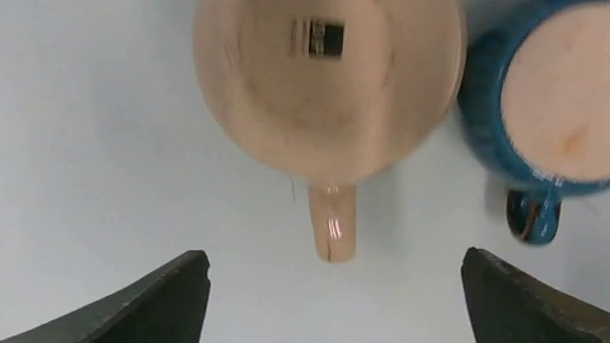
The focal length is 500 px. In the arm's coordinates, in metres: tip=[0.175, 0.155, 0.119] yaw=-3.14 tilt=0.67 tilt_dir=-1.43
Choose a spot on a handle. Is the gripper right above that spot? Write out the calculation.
Handle: at (331, 202)
Going straight down, the gripper lands at: (349, 222)
Offset right in the image ≈ -0.007 m
Offset up in the image ≈ 0.009 m
Image right, in the arm's axes = (cos(yaw), sin(yaw)) = (cos(-3.14), sin(-3.14)) = (-1.000, -0.002)
Image up, in the arm's axes = (-sin(yaw), cos(yaw)) = (0.002, -1.000)
Move = offset right × image right + offset up × image up = -0.007 × (-1.000, -0.002) + 0.009 × (0.002, -1.000) = (0.007, -0.009) m
Target = tip + move = (0.175, 0.155) + (0.007, -0.009) = (0.182, 0.146) m
Distance to move = √(0.007² + (-0.009)²) = 0.011 m
Lined up (within 0.02 m)? 0.011 < 0.02, so yes
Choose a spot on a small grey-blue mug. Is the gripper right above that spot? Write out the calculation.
Small grey-blue mug: at (538, 193)
Going straight down, the gripper lands at: (349, 222)
Offset right in the image ≈ 0.074 m
Offset up in the image ≈ 0.010 m
Image right, in the arm's axes = (cos(yaw), sin(yaw)) = (cos(-3.14), sin(-3.14)) = (-1.000, -0.002)
Image up, in the arm's axes = (-sin(yaw), cos(yaw)) = (0.002, -1.000)
Move = offset right × image right + offset up × image up = 0.074 × (-1.000, -0.002) + 0.010 × (0.002, -1.000) = (-0.074, -0.010) m
Target = tip + move = (0.175, 0.155) + (-0.074, -0.010) = (0.101, 0.145) m
Distance to move = √((-0.074)² + (-0.010)²) = 0.075 m
Lined up (within 0.02 m)? 0.075 ≥ 0.02, so no
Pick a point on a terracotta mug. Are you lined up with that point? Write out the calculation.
Terracotta mug: at (331, 22)
Going straight down, the gripper lands at: (349, 222)
Offset right in the image ≈ -0.002 m
Offset up in the image ≈ 0.070 m
Image right, in the arm's axes = (cos(yaw), sin(yaw)) = (cos(-3.14), sin(-3.14)) = (-1.000, -0.002)
Image up, in the arm's axes = (-sin(yaw), cos(yaw)) = (0.002, -1.000)
Move = offset right × image right + offset up × image up = -0.002 × (-1.000, -0.002) + 0.070 × (0.002, -1.000) = (0.002, -0.070) m
Target = tip + move = (0.175, 0.155) + (0.002, -0.070) = (0.177, 0.085) m
Distance to move = √(0.002² + (-0.070)²) = 0.070 m
Lined up (within 0.02 m)? 0.070 ≥ 0.02, so no
